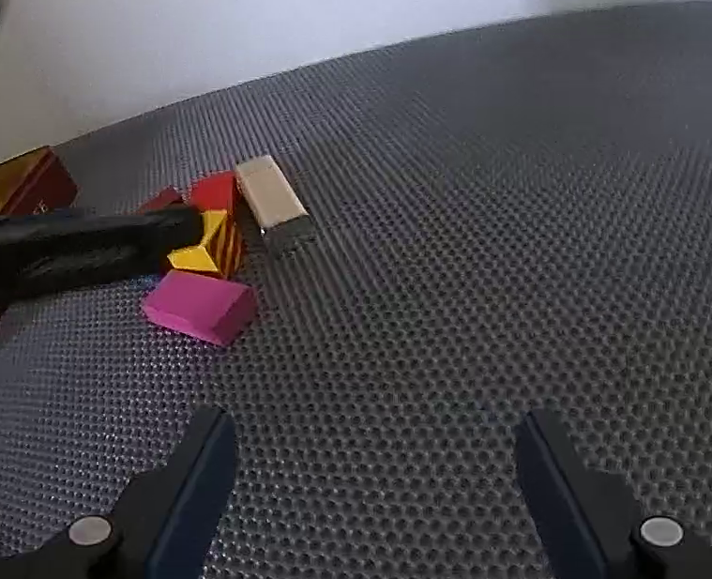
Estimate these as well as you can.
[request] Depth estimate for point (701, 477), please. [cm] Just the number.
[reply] 15.5
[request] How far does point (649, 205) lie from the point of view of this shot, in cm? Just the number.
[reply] 24.4
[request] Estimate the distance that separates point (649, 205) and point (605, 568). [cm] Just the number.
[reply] 21.9
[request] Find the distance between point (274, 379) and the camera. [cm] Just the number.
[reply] 24.6
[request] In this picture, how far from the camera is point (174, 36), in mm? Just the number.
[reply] 483
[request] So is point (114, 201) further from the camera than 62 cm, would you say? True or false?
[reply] False.
